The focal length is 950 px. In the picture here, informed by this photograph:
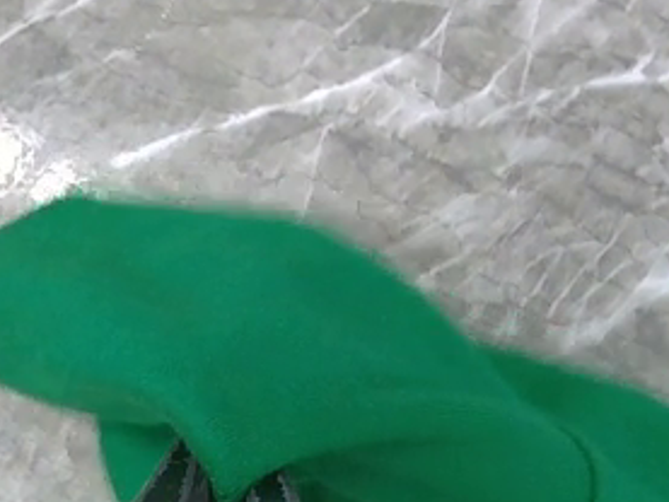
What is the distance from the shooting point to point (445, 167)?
0.254 m

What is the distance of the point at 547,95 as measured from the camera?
10.22 inches

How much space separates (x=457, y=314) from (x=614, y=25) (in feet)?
0.293

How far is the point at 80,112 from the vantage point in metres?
0.245

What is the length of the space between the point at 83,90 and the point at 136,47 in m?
0.018

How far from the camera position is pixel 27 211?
240 mm

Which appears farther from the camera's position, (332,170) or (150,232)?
(332,170)

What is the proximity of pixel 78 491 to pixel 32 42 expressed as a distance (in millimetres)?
117

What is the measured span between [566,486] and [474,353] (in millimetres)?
39

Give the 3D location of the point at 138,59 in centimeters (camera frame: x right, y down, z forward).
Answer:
(-5.1, -5.0, 24.9)

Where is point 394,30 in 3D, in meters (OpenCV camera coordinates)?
(0.015, -0.058, 0.257)

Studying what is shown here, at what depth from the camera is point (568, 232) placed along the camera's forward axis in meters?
0.255

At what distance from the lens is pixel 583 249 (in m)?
0.255

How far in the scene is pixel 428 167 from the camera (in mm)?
253

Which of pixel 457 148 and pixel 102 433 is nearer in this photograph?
pixel 102 433

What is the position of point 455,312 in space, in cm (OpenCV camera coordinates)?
(3.1, 1.6, 24.8)

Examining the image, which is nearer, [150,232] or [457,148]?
[150,232]

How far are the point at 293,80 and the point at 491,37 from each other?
5.4cm

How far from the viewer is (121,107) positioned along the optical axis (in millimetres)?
247

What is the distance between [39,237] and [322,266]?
7.1 cm

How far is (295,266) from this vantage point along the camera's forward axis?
0.219 meters
